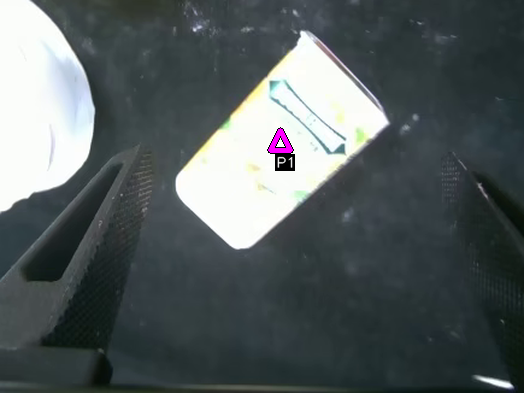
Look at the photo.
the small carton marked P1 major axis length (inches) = 3
